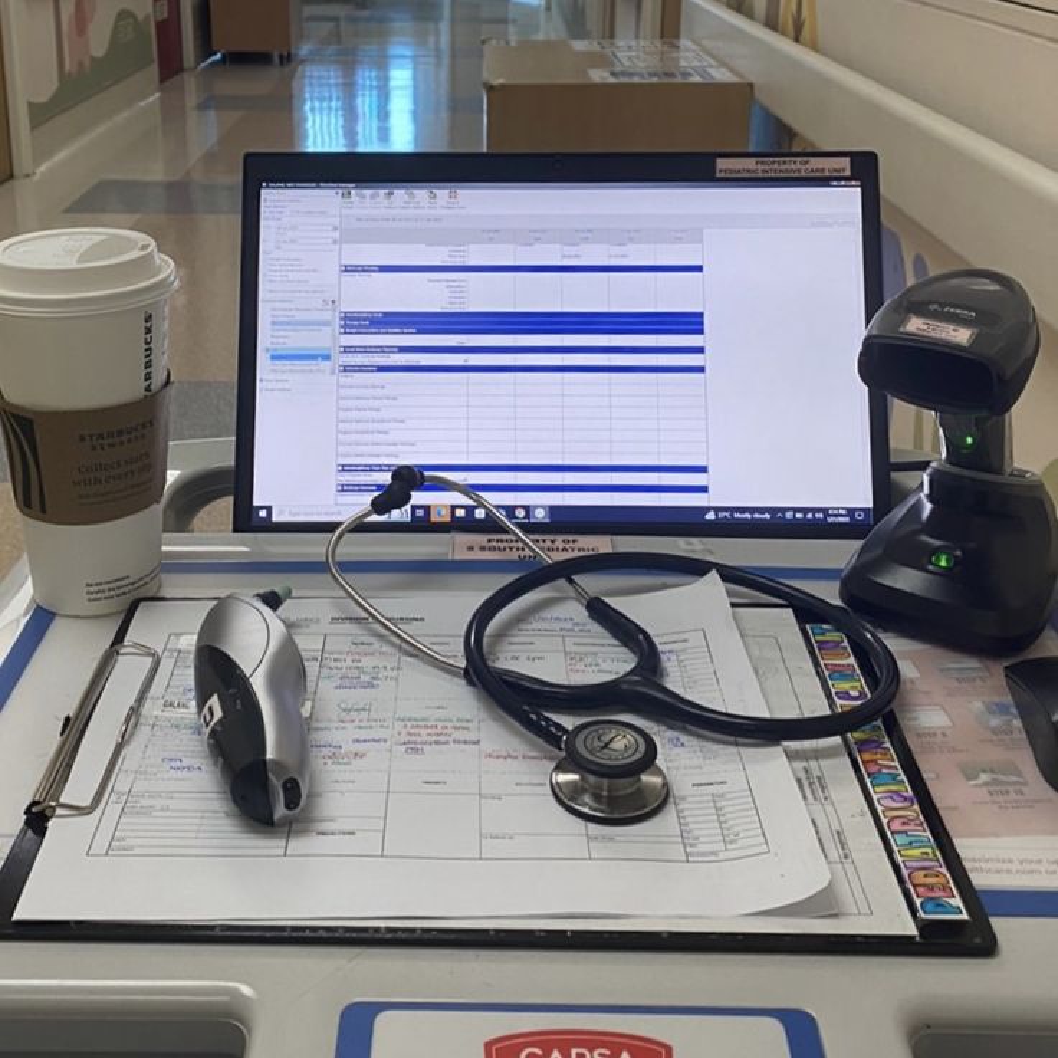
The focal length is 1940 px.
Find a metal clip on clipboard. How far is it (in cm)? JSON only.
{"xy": [78, 729], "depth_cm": 81.8}
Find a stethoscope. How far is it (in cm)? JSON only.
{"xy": [607, 743], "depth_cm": 78.8}
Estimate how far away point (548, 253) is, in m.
0.993
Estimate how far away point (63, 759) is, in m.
0.800
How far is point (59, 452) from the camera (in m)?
0.877
